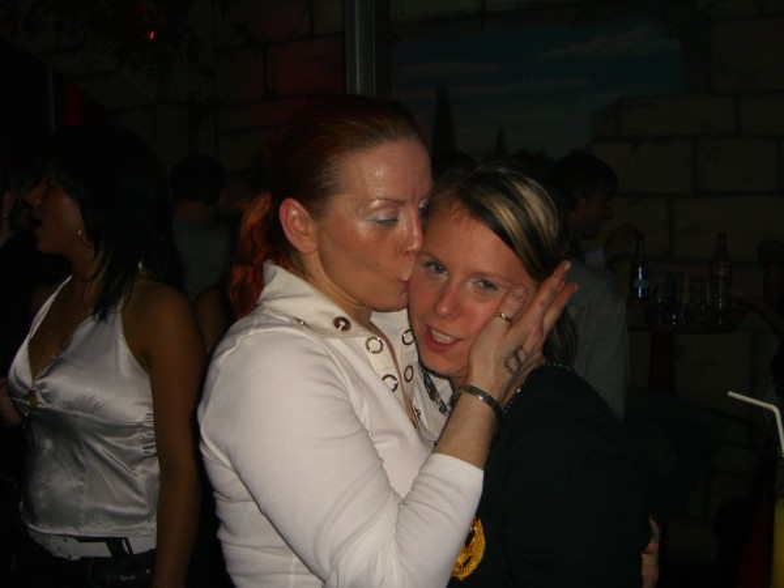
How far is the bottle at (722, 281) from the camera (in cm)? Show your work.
Endpoints: (721, 232), (721, 320)
True size ≈ 31.1 cm
Size in the image = 320 - 232 = 88 px
Focal length ≈ 860 px
Depth = focal length * true size / size in the image = 860 * 31.1 / 88 = 303.9 cm
